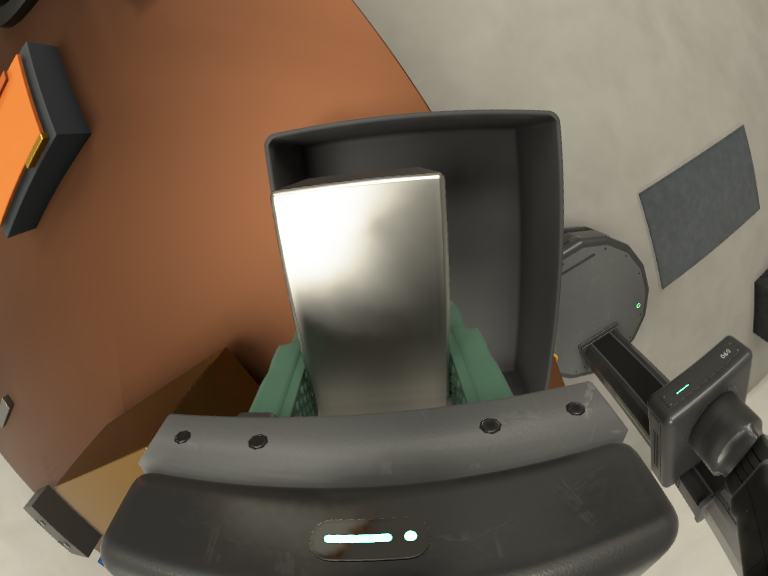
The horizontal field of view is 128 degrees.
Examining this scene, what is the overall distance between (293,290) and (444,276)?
0.150ft

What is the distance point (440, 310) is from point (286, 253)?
0.163 feet

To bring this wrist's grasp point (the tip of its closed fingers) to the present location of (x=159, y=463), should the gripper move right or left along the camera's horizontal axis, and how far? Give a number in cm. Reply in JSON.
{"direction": "left", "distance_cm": 4.8}

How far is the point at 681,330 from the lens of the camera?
134.1 centimetres

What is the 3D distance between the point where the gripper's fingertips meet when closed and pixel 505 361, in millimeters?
241

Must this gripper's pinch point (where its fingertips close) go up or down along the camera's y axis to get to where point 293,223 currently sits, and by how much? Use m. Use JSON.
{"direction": "up", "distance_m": 0.036}

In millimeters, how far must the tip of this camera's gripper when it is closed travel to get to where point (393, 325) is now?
57

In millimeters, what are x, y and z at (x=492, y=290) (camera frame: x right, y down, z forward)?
(106, 2, 325)

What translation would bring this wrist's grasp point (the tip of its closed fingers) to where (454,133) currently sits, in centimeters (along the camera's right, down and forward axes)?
(6.4, -15.2, 11.3)

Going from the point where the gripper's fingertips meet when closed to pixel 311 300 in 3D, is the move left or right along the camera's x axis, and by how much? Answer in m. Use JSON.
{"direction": "left", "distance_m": 0.020}

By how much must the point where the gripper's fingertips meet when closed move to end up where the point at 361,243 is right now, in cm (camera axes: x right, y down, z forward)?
(-0.4, -3.0, -6.6)

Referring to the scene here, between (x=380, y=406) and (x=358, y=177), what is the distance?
7.9 centimetres

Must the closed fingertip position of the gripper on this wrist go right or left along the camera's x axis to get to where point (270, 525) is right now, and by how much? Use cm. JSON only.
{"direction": "left", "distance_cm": 1.7}

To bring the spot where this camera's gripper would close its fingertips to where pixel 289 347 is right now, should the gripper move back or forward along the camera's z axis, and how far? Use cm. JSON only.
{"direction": "back", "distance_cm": 3.4}

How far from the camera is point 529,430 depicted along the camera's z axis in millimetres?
63

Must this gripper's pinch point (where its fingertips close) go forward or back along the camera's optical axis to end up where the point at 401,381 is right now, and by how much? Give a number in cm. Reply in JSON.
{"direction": "back", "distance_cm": 4.8}

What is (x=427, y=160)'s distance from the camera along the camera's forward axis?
0.935 ft

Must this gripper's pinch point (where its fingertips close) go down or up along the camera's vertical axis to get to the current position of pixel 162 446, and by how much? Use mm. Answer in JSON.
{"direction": "down", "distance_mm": 20}

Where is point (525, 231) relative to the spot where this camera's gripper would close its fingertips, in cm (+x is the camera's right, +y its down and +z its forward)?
(13.0, -6.8, 12.6)

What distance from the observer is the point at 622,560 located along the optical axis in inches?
1.27
